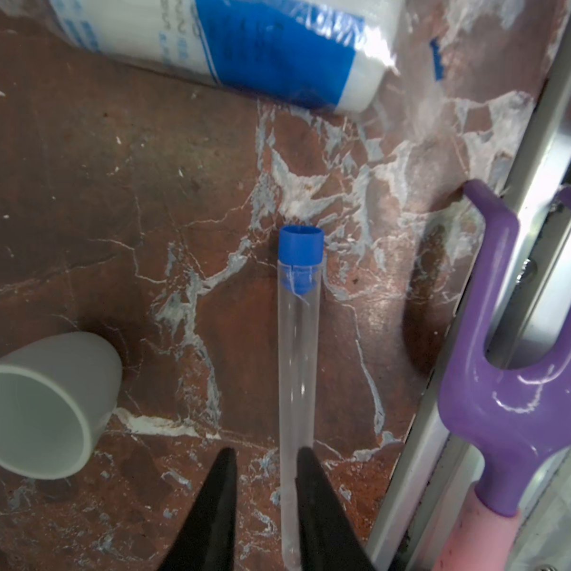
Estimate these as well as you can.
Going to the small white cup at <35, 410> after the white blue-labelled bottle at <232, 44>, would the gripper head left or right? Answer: Left
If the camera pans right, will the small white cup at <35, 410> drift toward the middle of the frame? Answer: No
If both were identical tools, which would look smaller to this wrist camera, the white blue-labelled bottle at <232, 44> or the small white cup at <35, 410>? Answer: The small white cup
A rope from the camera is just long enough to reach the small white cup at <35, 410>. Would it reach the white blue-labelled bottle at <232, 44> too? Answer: Yes
